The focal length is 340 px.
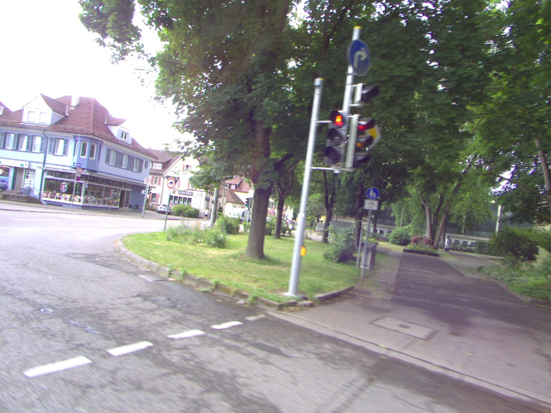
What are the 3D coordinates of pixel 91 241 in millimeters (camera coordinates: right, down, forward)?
(-6500, 1199, 12241)

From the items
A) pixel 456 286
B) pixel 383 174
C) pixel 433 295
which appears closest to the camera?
pixel 433 295

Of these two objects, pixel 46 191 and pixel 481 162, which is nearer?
pixel 481 162

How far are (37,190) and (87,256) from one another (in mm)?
33124

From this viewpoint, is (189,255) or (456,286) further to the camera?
(456,286)

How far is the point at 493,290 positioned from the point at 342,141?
9.72 meters

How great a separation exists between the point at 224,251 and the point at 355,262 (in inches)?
232

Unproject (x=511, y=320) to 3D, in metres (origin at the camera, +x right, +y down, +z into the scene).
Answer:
(5.28, 2.45, 7.37)

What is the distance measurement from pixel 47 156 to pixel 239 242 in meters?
27.2

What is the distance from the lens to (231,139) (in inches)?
379

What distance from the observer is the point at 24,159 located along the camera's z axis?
35757 millimetres

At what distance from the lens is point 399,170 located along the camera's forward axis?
67.8 ft

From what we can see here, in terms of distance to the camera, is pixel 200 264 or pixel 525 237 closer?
pixel 200 264

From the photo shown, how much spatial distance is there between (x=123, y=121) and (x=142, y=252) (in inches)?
1351

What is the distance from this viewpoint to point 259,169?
32.3 feet

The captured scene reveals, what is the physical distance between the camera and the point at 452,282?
12587 millimetres

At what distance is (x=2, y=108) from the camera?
149ft

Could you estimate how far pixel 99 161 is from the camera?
3608 cm

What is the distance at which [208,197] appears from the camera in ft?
186

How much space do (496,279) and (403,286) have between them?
21.2 ft

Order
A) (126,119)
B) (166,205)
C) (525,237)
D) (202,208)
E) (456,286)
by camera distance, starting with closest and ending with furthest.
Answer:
(456,286)
(525,237)
(126,119)
(166,205)
(202,208)

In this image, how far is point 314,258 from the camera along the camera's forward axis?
1543 centimetres

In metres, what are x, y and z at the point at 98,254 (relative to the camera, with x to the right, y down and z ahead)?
(-4.75, 1.26, 9.27)
